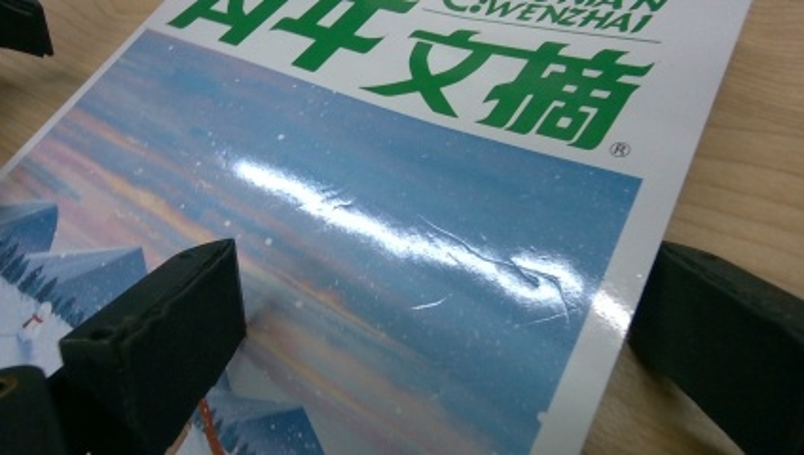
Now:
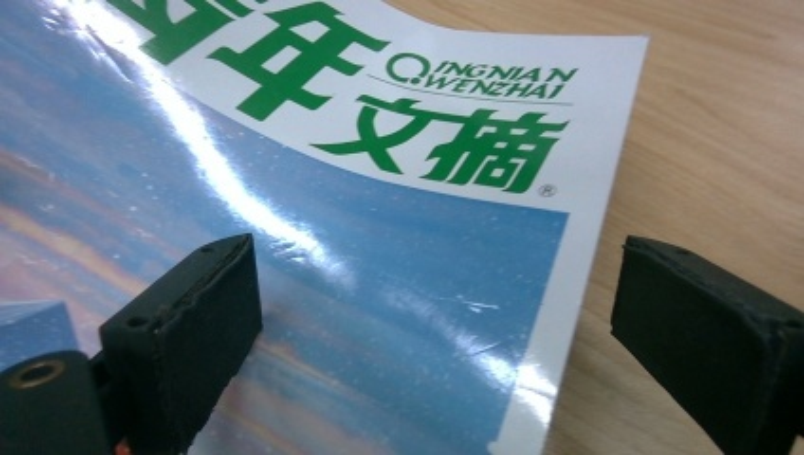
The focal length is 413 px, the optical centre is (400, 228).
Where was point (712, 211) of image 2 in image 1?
out of view
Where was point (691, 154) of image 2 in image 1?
out of view
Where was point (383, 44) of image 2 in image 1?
out of view
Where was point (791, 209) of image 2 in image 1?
out of view
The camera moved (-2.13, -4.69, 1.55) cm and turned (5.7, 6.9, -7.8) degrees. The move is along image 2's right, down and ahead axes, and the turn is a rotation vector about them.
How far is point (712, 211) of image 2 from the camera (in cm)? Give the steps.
Same point in image 1: out of view, so can't triangulate
Depth ≈ 13.5 cm
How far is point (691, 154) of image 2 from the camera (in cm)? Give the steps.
Same point in image 1: out of view, so can't triangulate
Depth ≈ 14.7 cm
